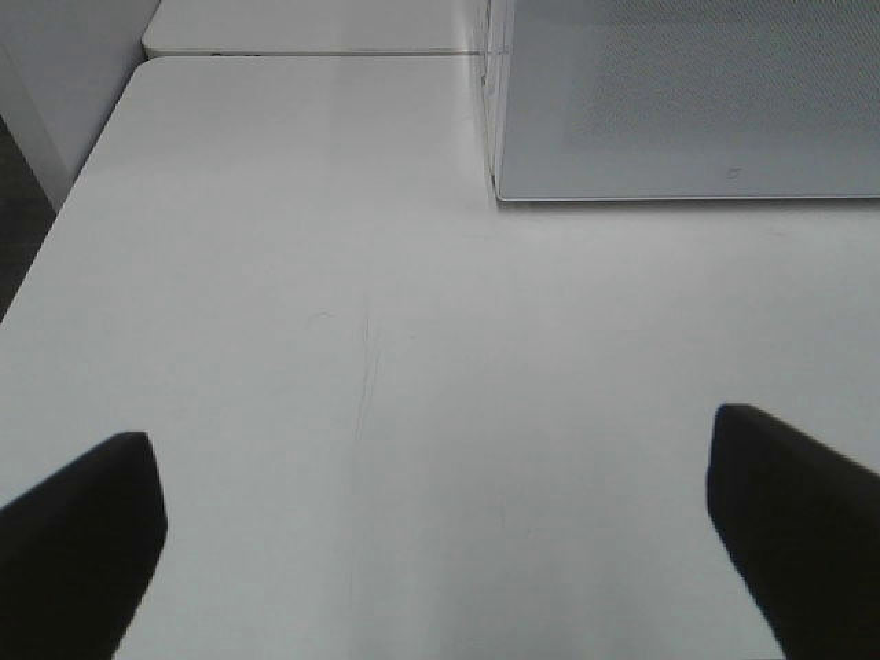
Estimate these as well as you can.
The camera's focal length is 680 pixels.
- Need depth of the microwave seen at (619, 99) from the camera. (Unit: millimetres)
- 461 millimetres
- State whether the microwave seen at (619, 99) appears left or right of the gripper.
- Right
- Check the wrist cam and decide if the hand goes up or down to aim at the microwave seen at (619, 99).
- Up
